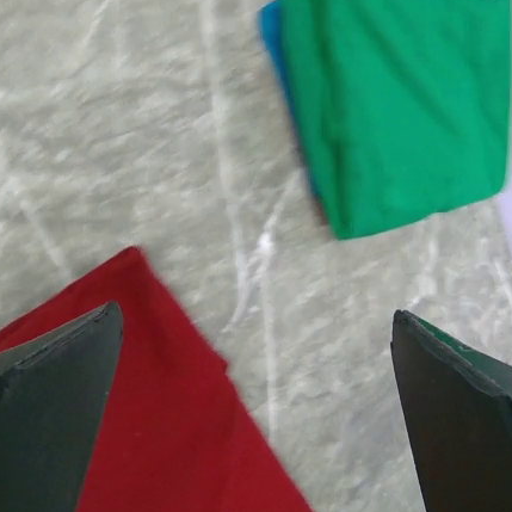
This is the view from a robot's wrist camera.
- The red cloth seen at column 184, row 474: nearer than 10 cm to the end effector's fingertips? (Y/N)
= N
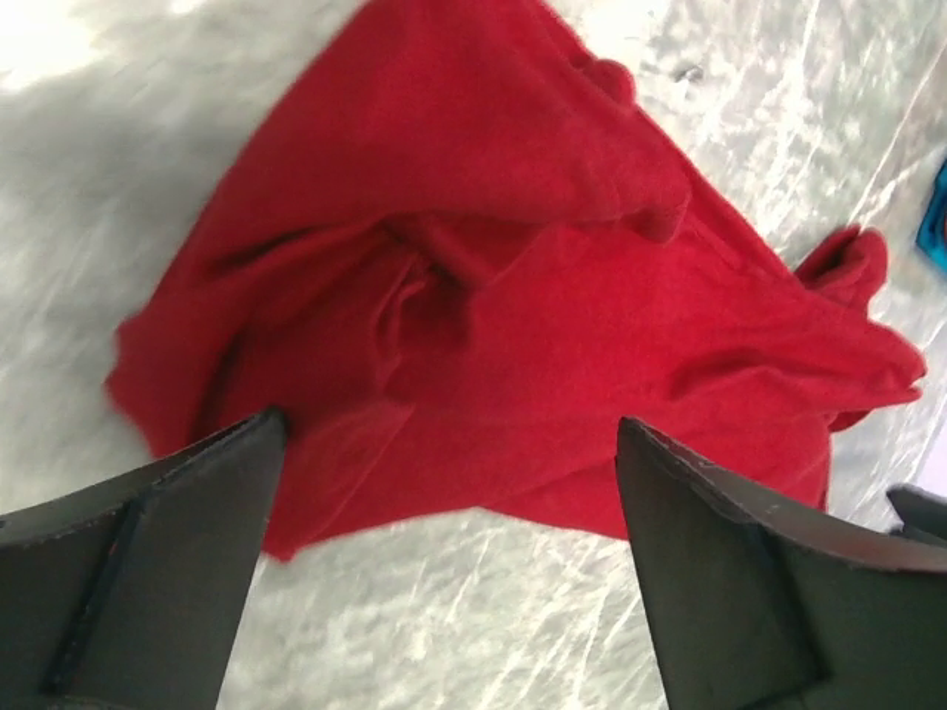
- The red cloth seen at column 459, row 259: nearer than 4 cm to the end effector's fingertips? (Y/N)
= N
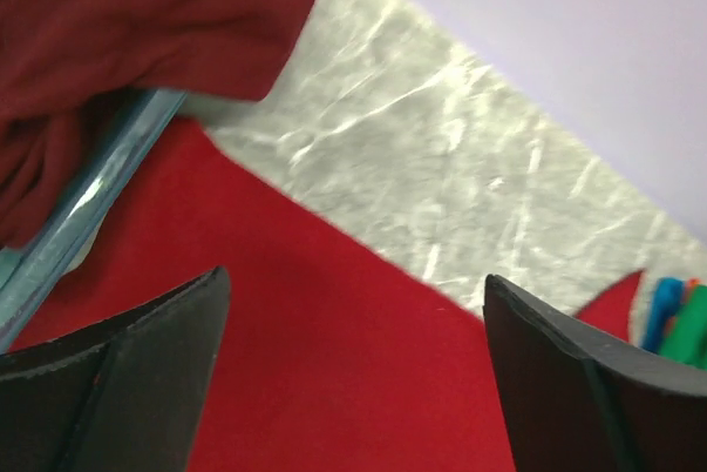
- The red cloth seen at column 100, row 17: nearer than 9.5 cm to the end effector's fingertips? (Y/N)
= N
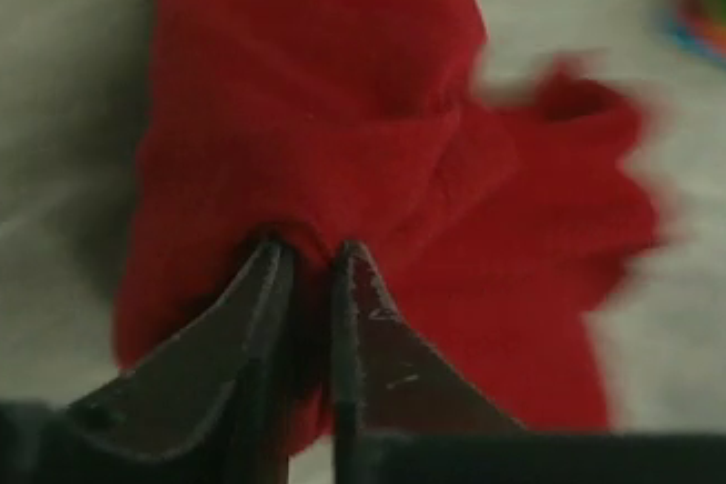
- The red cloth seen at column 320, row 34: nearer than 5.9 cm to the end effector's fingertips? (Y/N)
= N
